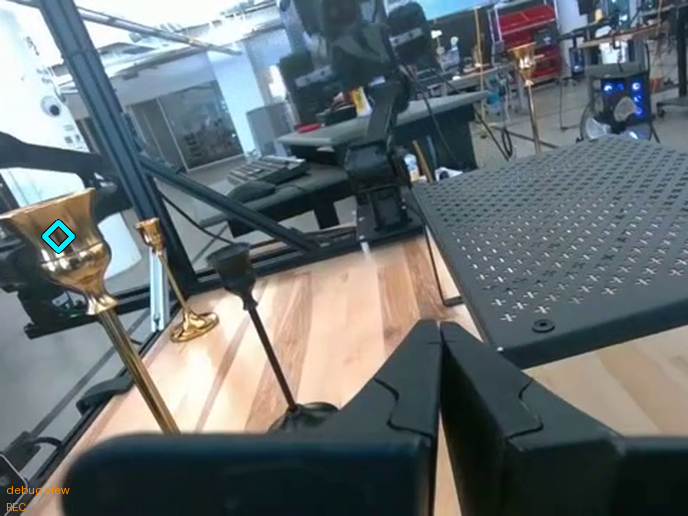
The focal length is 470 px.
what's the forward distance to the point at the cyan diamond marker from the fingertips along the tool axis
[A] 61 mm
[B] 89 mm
A

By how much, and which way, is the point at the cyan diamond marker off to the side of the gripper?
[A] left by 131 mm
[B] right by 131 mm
A

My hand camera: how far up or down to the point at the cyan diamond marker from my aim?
Up by 7 mm

